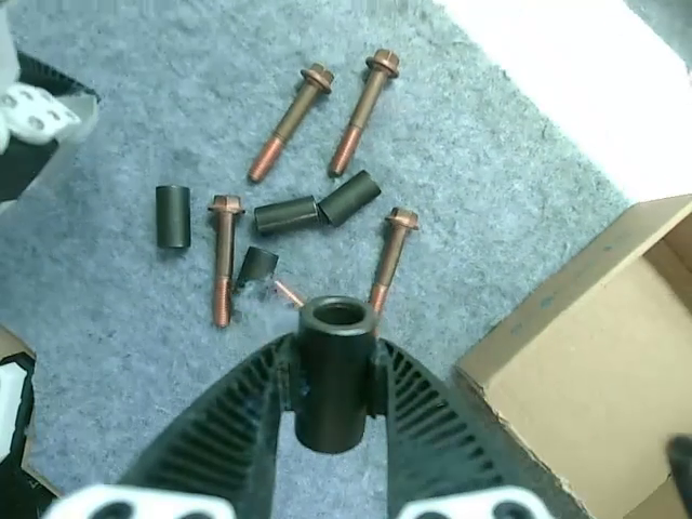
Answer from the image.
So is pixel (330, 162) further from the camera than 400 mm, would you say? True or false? false
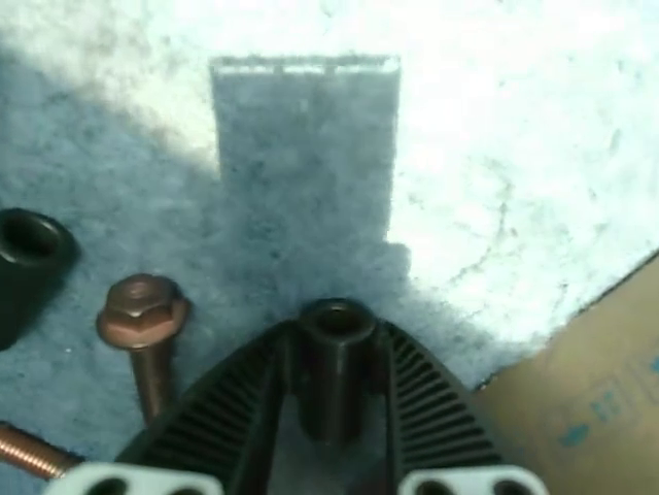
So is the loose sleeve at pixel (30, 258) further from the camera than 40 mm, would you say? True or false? true
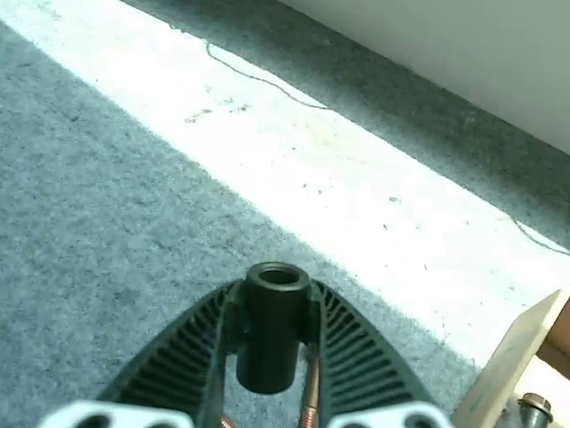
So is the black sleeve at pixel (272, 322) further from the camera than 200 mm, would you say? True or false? false
